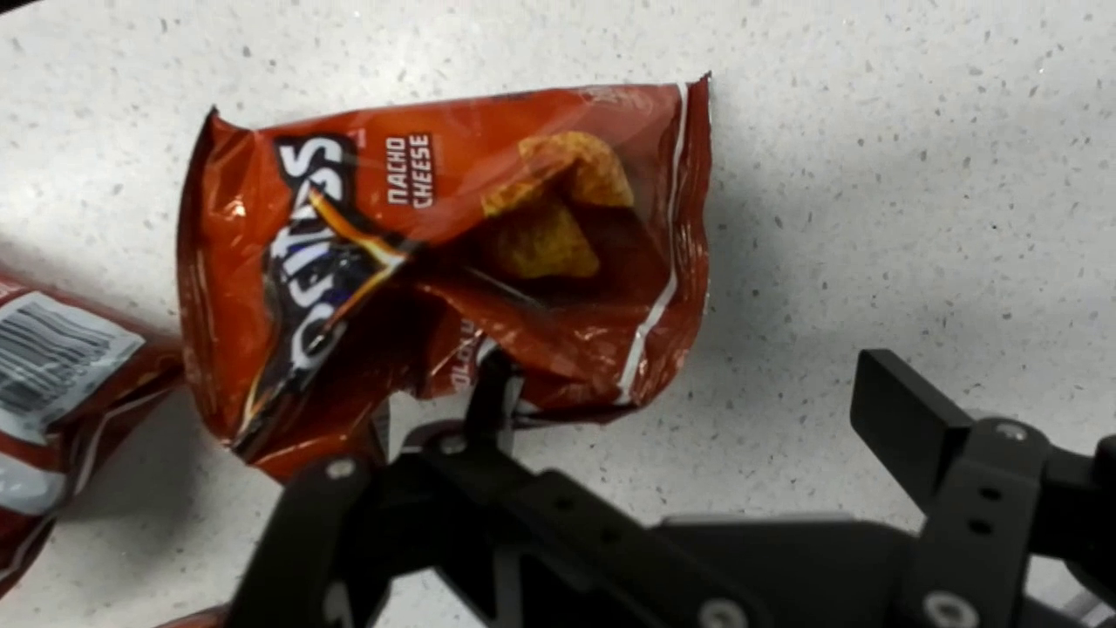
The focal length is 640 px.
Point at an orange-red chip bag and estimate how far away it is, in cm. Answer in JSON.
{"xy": [404, 232], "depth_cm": 13.9}
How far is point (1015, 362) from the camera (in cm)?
21.7
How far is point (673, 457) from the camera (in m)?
0.22
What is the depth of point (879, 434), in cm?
14.9
